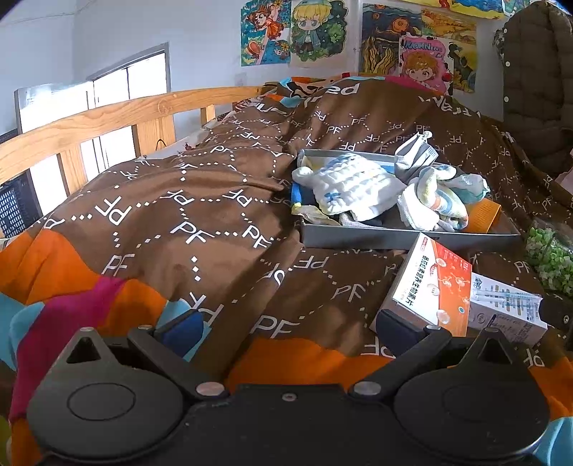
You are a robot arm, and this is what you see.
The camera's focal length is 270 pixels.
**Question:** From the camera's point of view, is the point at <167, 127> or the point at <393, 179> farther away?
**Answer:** It's the point at <167, 127>.

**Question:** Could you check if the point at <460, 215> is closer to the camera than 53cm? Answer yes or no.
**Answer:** Yes

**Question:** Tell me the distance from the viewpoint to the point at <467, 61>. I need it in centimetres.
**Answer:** Approximately 74.5cm.

